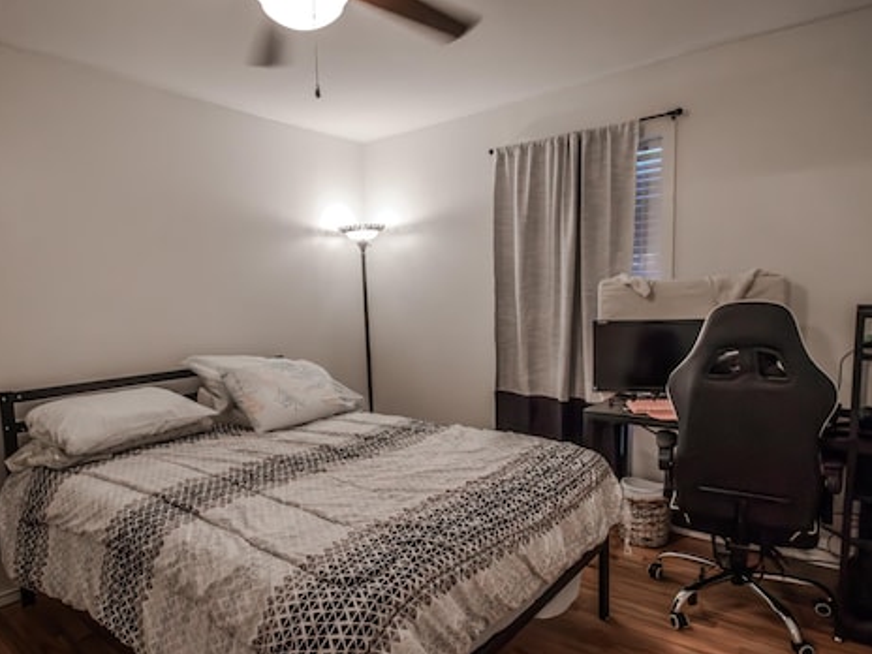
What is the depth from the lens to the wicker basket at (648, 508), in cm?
299.2
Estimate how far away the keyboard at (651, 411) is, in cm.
268.2
